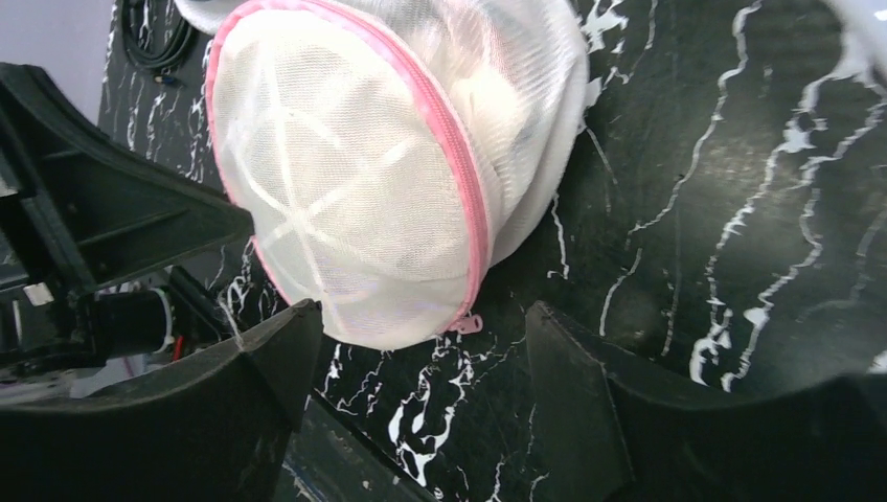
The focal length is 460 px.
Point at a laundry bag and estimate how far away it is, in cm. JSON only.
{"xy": [395, 109], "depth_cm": 15.5}
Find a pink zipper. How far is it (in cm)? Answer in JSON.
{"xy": [441, 119], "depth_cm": 15.2}
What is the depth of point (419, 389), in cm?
27.8
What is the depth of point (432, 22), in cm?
16.3
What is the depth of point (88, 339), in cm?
36.9
